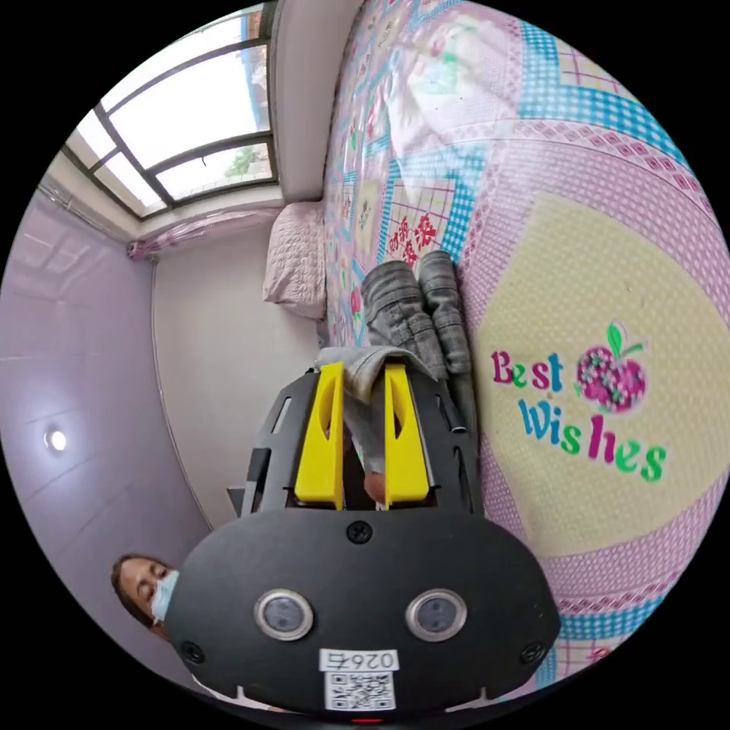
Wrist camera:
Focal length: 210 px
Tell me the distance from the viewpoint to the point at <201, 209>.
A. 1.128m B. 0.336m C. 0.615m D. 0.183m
A.

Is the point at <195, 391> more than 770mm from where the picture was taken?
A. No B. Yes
B.

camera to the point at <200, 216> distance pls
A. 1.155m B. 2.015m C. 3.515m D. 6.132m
A.

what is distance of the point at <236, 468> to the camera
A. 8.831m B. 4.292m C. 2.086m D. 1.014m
C.

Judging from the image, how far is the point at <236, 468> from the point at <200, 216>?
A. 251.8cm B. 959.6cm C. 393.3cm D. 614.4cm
A.

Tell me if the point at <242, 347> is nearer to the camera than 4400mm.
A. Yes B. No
A.

